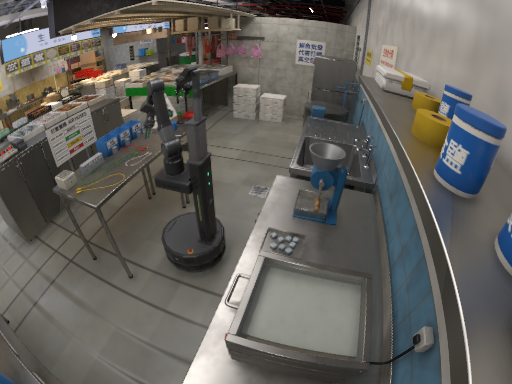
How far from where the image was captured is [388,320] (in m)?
0.801

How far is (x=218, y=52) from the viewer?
190.33 inches

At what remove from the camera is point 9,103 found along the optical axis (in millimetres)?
5051

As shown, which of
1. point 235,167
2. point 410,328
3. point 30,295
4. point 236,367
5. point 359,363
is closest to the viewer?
point 359,363

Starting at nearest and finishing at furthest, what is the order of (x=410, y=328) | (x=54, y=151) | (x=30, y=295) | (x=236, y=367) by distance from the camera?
(x=410, y=328) → (x=236, y=367) → (x=54, y=151) → (x=30, y=295)

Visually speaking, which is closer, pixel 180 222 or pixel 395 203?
pixel 395 203

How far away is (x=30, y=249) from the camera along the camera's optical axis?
1961mm

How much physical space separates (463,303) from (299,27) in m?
5.470

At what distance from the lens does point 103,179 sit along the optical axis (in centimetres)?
161.5

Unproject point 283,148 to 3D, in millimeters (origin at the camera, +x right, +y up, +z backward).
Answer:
(442, 700, -3958)

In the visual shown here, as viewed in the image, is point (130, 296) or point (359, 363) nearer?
point (359, 363)

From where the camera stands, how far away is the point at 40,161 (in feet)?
6.710

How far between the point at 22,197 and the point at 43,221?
436 mm

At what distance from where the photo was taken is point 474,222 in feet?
0.714

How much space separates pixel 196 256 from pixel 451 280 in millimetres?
1864

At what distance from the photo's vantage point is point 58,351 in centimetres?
122.0

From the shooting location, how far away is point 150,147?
6.664 ft

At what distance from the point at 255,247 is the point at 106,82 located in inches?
276.50

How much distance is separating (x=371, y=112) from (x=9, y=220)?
415.5cm

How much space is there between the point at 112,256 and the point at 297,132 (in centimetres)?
370.5

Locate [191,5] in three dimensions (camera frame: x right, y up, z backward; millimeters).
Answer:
(-777, 2246, -2351)

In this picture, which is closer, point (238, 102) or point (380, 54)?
point (380, 54)

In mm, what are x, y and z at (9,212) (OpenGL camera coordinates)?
(-2620, -218, -1721)
